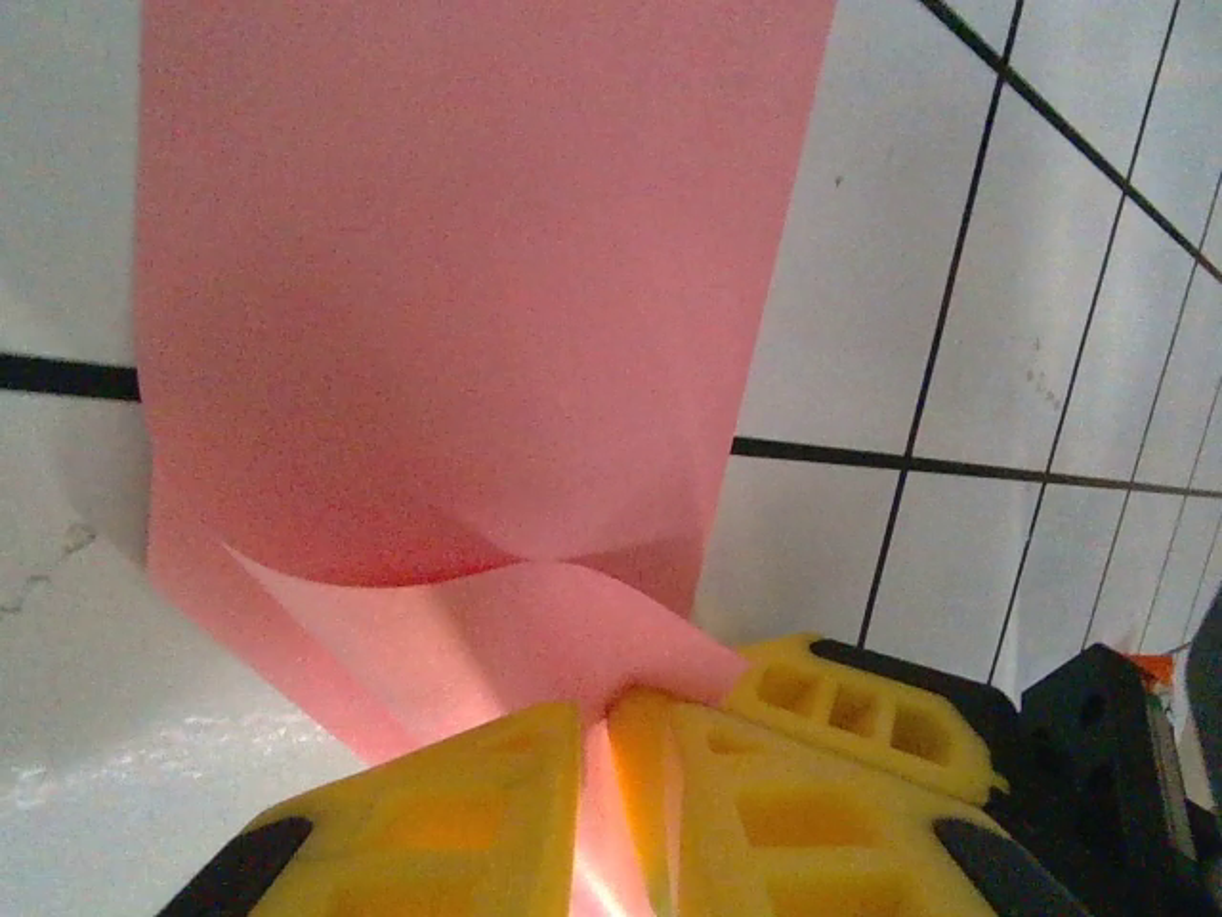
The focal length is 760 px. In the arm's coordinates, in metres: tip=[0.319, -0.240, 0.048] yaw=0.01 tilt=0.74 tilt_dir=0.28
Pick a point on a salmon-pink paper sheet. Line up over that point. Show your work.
Salmon-pink paper sheet: at (455, 243)
Going straight down, the gripper lands at: (464, 629)
Gap right in the image ≈ 0.003 m
Gap up in the image ≈ 0.059 m
Image right, in the arm's axes = (cos(yaw), sin(yaw)) = (cos(0.01), sin(0.01)) = (1.000, 0.010)
Image up, in the arm's axes = (-sin(yaw), cos(yaw)) = (-0.010, 1.000)
Move = gap right × image right + gap up × image up = 0.003 × (1.000, 0.010) + 0.059 × (-0.010, 1.000) = (0.002, 0.059) m
Goal = tip + move = (0.319, -0.240) + (0.002, 0.059) = (0.321, -0.181) m
Length of the move = √(0.002² + 0.059²) = 0.059 m
Already lined up (within 0.02 m)? 0.059 ≥ 0.02, so no
